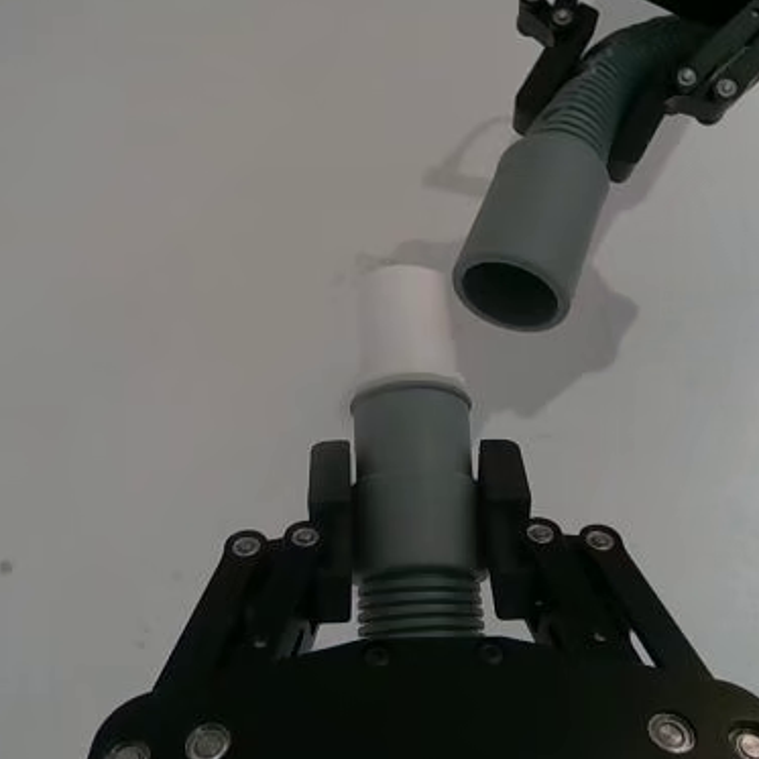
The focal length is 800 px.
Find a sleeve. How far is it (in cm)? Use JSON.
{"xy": [517, 253], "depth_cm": 17.4}
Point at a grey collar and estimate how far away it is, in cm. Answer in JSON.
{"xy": [410, 473], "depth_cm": 15.7}
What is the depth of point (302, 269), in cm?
34.9
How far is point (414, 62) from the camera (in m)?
0.402
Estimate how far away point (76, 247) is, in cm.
37.1
